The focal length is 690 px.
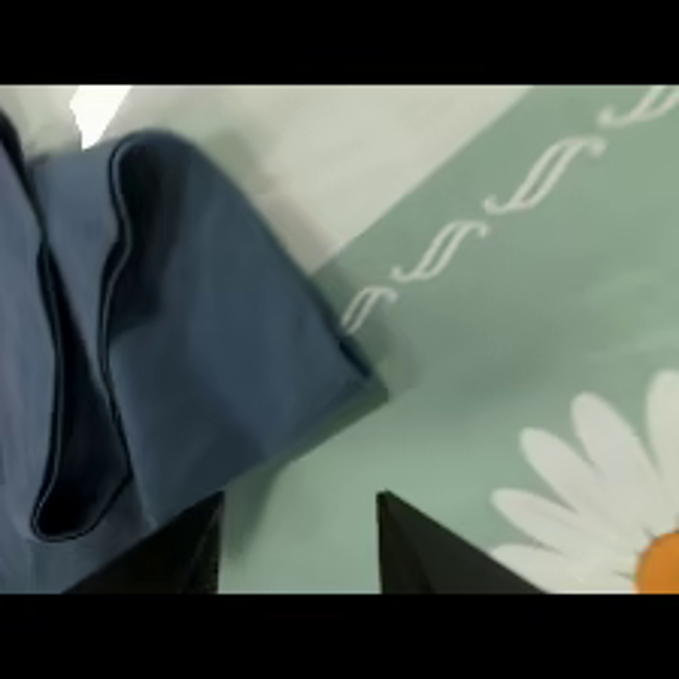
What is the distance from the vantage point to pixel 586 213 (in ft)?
0.601

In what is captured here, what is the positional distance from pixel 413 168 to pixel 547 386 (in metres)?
0.076

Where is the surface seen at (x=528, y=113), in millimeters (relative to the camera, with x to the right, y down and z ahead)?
(62, -70, 185)

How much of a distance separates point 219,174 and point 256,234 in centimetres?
2.5

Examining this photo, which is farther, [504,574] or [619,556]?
[619,556]

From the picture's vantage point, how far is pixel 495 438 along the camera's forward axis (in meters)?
0.215

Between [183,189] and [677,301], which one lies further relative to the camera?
[183,189]

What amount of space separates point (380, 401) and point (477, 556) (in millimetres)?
94

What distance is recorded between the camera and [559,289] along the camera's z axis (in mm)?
193

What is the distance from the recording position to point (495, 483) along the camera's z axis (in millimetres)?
219

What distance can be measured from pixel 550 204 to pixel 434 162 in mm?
36

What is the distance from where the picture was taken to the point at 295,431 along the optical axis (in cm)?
25.1

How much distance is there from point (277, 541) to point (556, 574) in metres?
0.115

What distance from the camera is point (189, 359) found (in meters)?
0.257

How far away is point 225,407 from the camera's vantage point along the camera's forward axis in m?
0.258

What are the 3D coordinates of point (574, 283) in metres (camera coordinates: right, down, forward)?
(0.076, -0.026, 0.190)

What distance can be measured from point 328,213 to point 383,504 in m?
0.100

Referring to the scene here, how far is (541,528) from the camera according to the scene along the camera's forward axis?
0.701 feet

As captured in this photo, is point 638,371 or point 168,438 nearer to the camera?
point 638,371

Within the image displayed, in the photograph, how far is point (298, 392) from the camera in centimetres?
24.4

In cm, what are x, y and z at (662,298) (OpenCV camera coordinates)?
(9.4, -2.0, 17.8)
